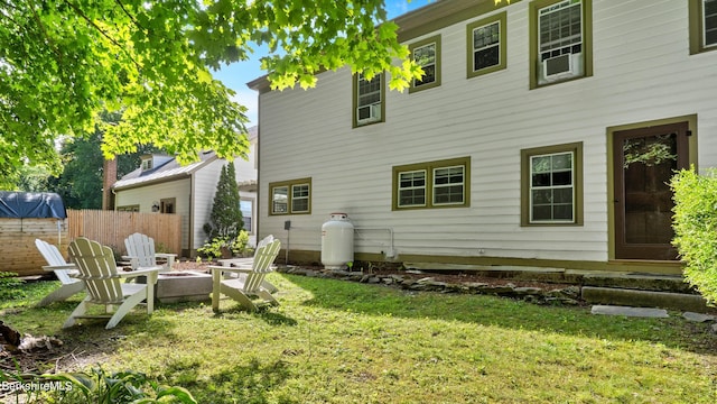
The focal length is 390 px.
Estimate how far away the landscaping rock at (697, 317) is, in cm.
475.4
